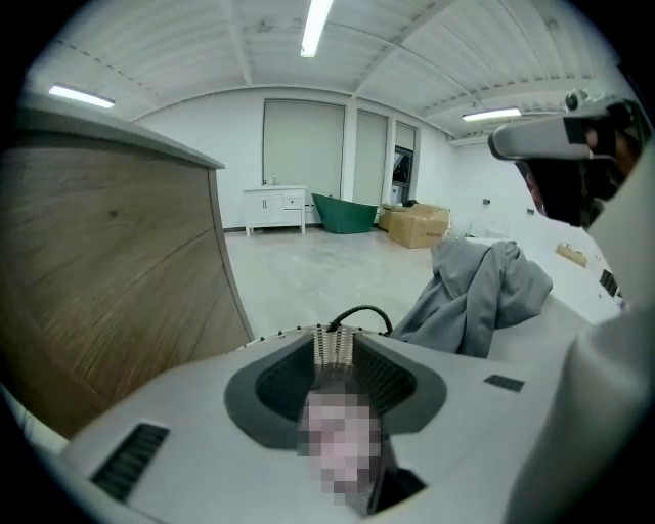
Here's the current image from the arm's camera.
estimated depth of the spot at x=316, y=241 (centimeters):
226
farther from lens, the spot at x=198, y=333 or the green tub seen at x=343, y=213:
green tub seen at x=343, y=213
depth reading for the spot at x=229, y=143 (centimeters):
208
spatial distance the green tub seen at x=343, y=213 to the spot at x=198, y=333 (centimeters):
248
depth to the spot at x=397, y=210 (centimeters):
267
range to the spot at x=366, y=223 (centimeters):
282
